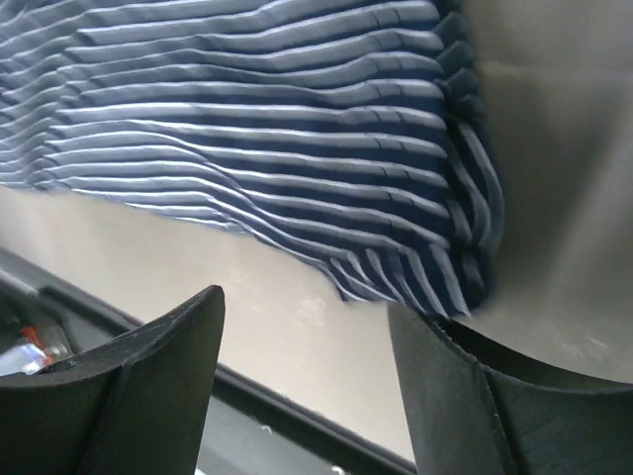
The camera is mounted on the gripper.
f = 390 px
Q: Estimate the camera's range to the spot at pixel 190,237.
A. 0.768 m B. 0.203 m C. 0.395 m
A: B
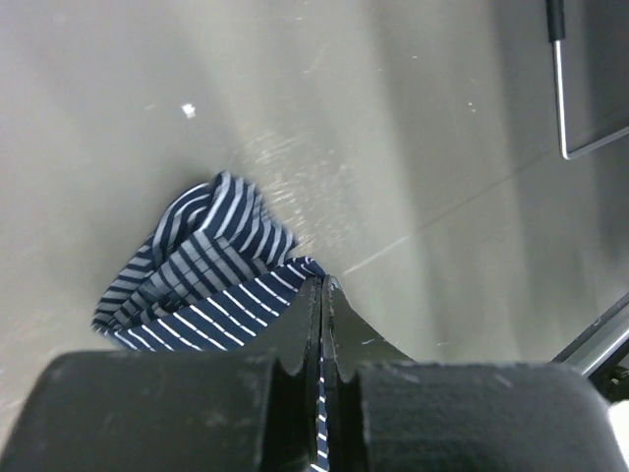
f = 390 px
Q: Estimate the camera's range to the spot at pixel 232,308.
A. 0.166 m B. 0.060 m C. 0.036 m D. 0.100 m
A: A
